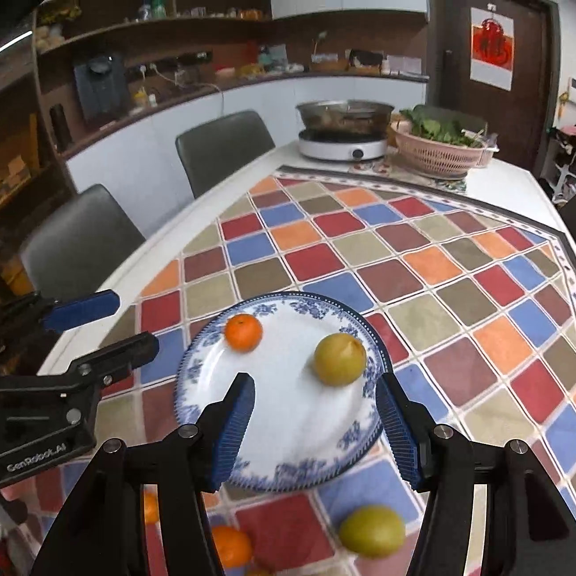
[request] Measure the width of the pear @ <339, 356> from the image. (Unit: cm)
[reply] 4.6 centimetres
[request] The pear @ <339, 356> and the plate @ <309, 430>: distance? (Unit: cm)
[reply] 7.3 centimetres
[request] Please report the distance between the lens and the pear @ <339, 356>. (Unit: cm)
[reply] 23.1 centimetres
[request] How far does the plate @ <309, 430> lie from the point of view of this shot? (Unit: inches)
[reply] 8.9 inches
